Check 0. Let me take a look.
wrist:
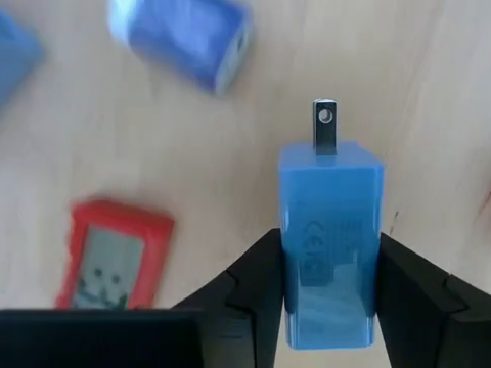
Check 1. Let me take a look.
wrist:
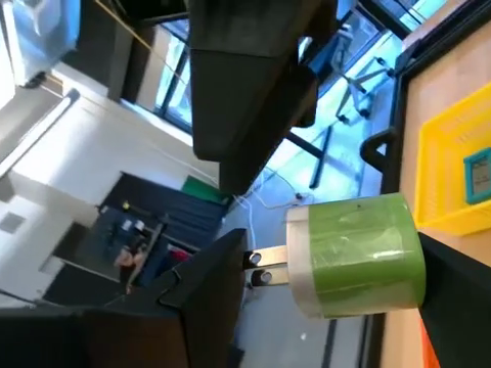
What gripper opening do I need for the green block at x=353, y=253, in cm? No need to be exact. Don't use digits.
three centimetres

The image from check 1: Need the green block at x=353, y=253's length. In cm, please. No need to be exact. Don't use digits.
four centimetres

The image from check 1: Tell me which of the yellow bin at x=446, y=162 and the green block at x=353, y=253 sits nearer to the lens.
the green block

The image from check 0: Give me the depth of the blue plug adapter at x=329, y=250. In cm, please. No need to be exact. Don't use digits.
nine centimetres

